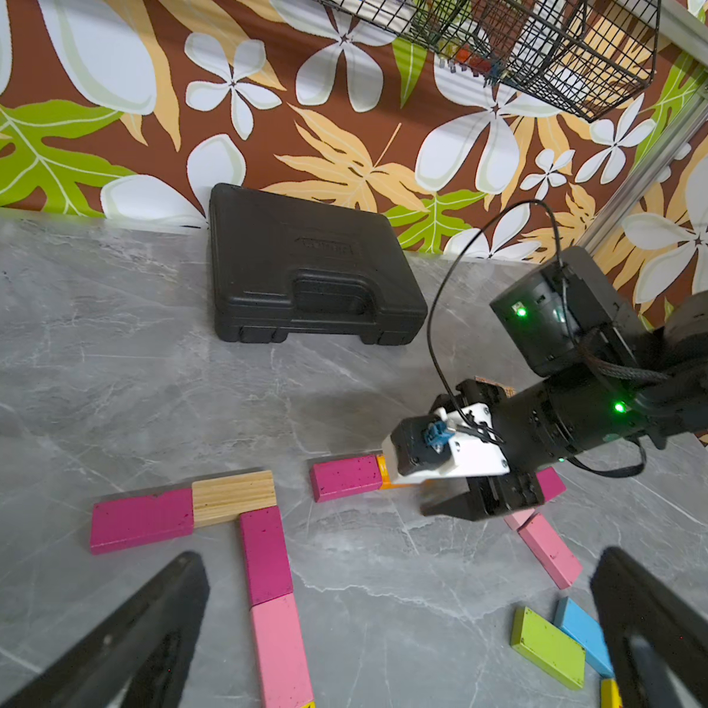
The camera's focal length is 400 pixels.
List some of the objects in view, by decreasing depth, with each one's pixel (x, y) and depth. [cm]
black plastic tool case: [280, 265]; 41.1 cm
pink wooden block: [562, 566]; 38.3 cm
pink wooden block: [330, 480]; 34.5 cm
green block: [534, 638]; 32.9 cm
natural wood block: [221, 499]; 30.3 cm
magenta wooden block: [268, 571]; 28.6 cm
pink wooden block: [117, 524]; 26.7 cm
pink wooden block: [282, 662]; 25.8 cm

